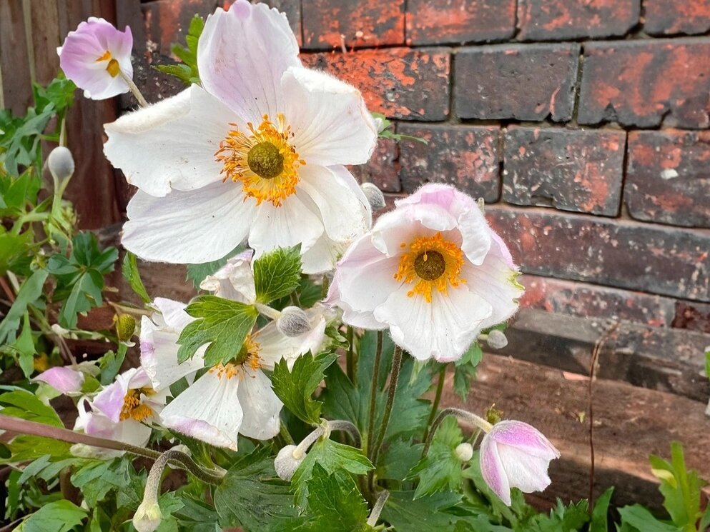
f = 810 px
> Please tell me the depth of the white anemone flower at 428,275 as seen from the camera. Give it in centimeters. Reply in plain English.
In camera coordinates, the white anemone flower at 428,275 has a depth of 30.2 cm.
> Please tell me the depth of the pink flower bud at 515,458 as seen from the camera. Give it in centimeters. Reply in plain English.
In camera coordinates, the pink flower bud at 515,458 has a depth of 29.7 cm.
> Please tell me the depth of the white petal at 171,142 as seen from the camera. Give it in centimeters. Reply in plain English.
In camera coordinates, the white petal at 171,142 has a depth of 28.3 cm.
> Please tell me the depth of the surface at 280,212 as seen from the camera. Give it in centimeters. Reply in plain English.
In camera coordinates, the surface at 280,212 has a depth of 29.7 cm.
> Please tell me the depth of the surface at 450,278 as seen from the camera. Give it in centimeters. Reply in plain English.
In camera coordinates, the surface at 450,278 has a depth of 29.9 cm.
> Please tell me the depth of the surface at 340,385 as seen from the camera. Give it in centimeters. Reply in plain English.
In camera coordinates, the surface at 340,385 has a depth of 37.3 cm.
